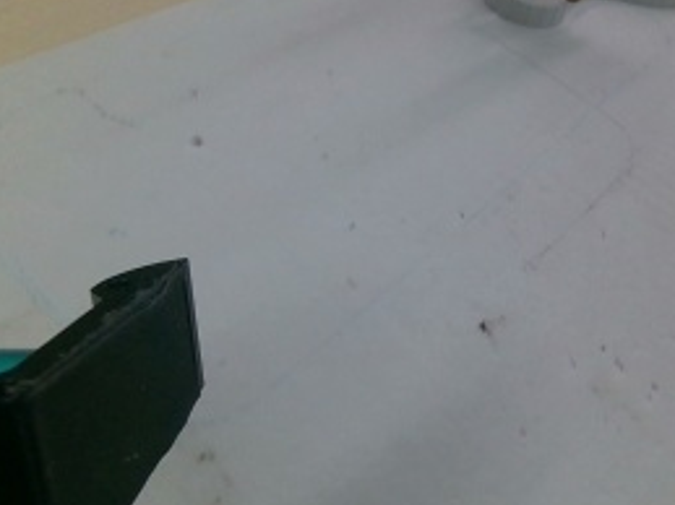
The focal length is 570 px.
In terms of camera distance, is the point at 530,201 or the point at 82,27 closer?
the point at 530,201

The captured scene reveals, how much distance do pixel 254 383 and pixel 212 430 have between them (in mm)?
21

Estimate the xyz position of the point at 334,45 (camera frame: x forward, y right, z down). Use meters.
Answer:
(0.321, 0.000, -0.116)

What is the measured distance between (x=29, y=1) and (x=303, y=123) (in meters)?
0.189

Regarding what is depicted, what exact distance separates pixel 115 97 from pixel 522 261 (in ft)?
0.672

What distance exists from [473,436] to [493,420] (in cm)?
1.1

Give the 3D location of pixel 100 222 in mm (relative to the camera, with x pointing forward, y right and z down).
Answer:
(241, -94, -12)

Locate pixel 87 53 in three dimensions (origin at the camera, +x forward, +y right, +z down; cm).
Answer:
(29.8, -12.3, -9.9)

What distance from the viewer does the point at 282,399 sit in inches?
8.02

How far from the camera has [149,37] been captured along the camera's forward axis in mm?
310

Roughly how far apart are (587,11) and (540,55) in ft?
0.248

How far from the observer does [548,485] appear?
192 mm

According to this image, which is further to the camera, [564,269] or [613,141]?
[613,141]

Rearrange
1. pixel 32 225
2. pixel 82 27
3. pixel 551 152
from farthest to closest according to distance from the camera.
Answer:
1. pixel 82 27
2. pixel 551 152
3. pixel 32 225

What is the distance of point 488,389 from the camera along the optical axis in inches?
8.31

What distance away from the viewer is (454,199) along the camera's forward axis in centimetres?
26.3

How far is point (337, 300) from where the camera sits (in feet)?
0.748

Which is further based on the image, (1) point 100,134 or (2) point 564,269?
(1) point 100,134

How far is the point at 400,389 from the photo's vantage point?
0.209 meters

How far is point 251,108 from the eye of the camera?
286mm

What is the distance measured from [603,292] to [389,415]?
11.4cm

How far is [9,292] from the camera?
0.220m

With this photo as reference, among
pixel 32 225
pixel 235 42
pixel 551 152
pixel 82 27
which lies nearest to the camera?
pixel 32 225
